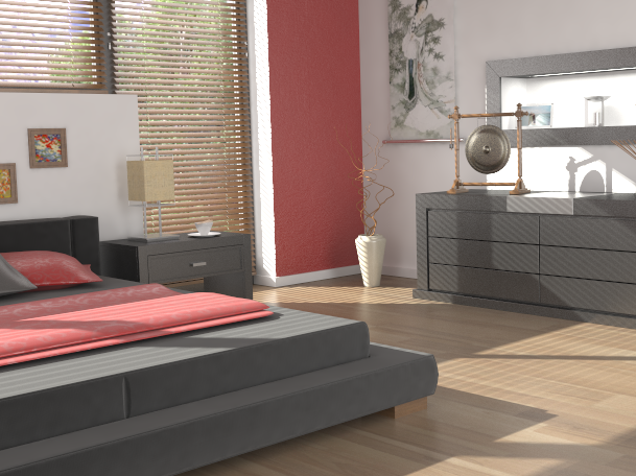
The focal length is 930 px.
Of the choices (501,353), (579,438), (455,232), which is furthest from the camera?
(455,232)

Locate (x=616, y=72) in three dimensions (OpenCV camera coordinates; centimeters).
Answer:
(169, -93, 515)

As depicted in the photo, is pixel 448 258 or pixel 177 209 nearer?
pixel 448 258

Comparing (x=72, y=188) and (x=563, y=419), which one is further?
(x=72, y=188)

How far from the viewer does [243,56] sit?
589 centimetres

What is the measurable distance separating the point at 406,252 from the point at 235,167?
1.27 meters

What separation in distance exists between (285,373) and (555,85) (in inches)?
129

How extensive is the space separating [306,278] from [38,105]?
2123 millimetres

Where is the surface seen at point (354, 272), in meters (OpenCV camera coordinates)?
(0.25, 0.24, 6.38)

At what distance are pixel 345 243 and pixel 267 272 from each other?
63 centimetres

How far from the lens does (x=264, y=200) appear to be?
5.96 metres

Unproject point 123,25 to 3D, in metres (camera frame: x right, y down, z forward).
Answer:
(-1.11, -1.21, 5.32)

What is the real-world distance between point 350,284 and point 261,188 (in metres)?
0.84

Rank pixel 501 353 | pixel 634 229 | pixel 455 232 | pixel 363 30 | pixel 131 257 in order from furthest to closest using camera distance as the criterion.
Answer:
pixel 363 30
pixel 455 232
pixel 131 257
pixel 634 229
pixel 501 353

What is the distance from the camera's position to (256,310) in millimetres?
3249

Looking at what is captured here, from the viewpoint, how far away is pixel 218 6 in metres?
5.82

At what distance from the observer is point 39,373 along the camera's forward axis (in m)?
2.56

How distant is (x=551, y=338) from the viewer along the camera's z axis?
4.16 meters

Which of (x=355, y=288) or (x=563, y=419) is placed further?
(x=355, y=288)

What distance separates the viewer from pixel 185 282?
5687 mm

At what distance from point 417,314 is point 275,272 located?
1.37 metres

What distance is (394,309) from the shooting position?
16.5 feet

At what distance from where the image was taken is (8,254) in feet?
13.6
